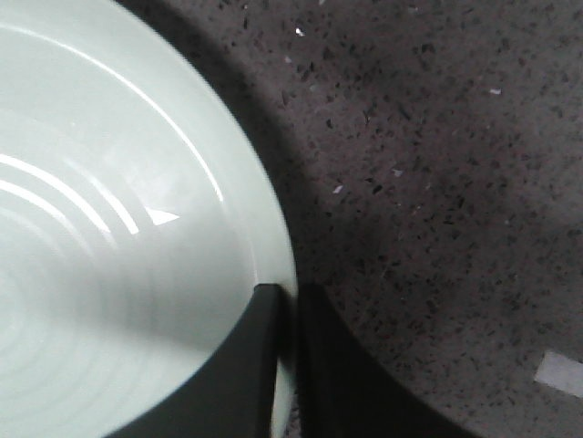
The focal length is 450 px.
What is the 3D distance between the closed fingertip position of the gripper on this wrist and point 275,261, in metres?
0.02

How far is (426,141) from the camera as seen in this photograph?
0.445 ft

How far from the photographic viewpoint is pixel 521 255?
0.14 m

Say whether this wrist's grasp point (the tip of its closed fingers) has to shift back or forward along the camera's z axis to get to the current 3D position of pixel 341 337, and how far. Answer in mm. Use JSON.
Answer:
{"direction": "back", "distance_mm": 31}

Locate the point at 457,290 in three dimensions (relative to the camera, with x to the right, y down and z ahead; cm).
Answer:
(5.4, 2.8, 14.5)

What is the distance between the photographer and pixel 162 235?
0.13 metres

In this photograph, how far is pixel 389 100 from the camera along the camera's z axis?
133mm

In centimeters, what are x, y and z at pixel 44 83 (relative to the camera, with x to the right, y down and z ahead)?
(-6.5, -3.1, 12.0)

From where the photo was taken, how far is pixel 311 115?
0.13 meters

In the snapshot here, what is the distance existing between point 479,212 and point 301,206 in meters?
0.06

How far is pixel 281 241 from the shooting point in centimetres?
11.8

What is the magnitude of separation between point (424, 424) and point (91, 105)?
0.11 m

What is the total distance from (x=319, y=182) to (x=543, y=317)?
87 mm

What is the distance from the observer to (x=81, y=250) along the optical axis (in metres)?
0.13

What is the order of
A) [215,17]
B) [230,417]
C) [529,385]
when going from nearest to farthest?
[230,417]
[215,17]
[529,385]

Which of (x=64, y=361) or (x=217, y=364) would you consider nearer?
(x=217, y=364)

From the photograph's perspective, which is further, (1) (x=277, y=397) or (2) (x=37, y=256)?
(2) (x=37, y=256)

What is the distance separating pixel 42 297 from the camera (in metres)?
0.13

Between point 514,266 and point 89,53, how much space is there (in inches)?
5.50

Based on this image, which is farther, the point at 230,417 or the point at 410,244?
the point at 410,244

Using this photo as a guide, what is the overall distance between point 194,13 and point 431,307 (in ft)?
0.37

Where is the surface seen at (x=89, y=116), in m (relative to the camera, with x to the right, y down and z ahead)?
(-0.055, -0.023, 0.124)

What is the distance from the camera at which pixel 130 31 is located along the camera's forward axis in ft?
0.39

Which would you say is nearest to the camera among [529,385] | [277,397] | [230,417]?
[230,417]

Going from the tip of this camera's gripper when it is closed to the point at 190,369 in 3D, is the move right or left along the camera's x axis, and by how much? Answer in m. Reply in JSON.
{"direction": "left", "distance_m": 0.024}

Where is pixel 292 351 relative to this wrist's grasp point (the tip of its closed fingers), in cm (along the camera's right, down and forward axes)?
(0.1, 1.0, 0.1)
